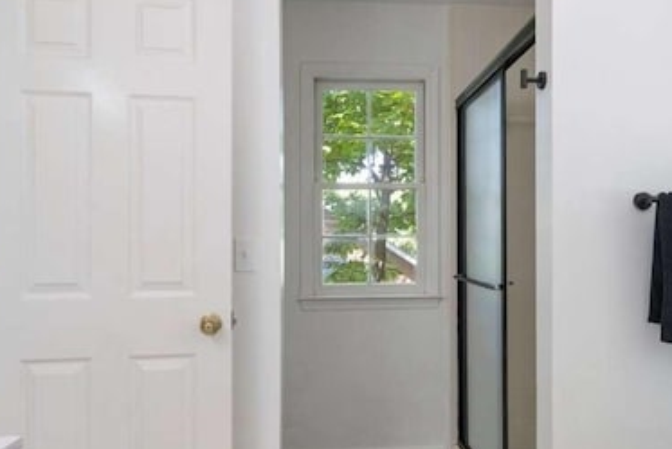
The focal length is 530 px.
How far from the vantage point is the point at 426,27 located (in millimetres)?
2816

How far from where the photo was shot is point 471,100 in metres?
2.54

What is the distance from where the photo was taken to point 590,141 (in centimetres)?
139

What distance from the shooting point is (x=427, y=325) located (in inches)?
110

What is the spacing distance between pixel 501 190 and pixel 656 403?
3.15 feet

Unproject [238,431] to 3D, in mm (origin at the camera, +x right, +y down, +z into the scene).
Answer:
(-325, 708, 1845)

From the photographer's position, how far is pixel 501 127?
209 centimetres

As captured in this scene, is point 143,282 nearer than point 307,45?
Yes

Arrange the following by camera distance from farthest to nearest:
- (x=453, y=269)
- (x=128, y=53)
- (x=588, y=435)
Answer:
(x=453, y=269)
(x=128, y=53)
(x=588, y=435)

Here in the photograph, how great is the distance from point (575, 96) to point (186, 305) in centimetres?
129

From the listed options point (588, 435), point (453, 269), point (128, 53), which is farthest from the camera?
point (453, 269)

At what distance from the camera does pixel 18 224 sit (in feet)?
5.40

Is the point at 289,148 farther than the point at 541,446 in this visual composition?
Yes

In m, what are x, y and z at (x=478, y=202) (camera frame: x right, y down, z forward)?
(0.67, -0.10, 2.43)

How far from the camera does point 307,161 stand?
2.79 metres

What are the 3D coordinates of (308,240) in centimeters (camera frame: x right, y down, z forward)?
(-13, 9, 279)

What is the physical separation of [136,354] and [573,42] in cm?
156

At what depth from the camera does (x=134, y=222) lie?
1.68 m

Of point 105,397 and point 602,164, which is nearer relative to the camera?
point 602,164

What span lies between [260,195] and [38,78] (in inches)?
28.7

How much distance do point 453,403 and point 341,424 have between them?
0.60 m

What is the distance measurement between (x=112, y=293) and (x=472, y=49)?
85.0 inches

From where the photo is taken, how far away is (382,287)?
111 inches
